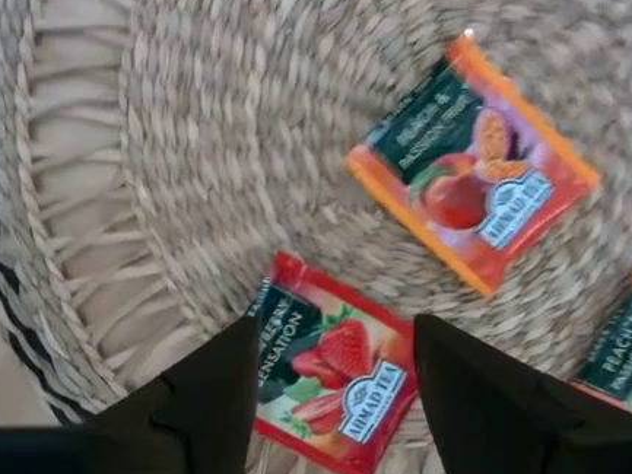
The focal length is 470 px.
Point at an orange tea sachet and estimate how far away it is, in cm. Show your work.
Location: (463, 162)
Opposite edges: (403, 100), (542, 233)
Size in the image = √((542 − 403)² + (233 − 100)²) = 192 px
Actual size ≈ 7.0 cm
Depth = focal length × actual size / size in the image = 470 × 7.0 / 192 = 17.1 cm
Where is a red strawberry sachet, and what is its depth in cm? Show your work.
Location: (337, 378)
Opposite edges: (283, 444), (362, 296)
Size in the image = √((362 − 283)² + (444 − 296)²) = 168 px
Actual size ≈ 6.3 cm
Depth = focal length × actual size / size in the image = 470 × 6.3 / 168 = 17.6 cm
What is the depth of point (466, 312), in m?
0.179
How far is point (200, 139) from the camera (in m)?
0.172
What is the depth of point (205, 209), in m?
0.173
